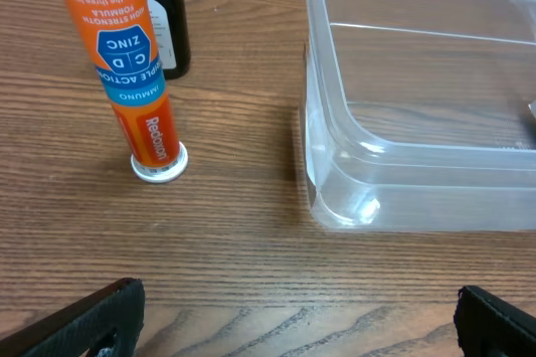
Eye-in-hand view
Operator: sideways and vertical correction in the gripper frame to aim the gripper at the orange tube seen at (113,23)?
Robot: left: 0.067 m and up: 0.072 m
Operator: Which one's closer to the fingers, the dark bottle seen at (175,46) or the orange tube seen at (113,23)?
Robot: orange tube
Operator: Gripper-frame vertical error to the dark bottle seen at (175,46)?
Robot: up: 0.057 m
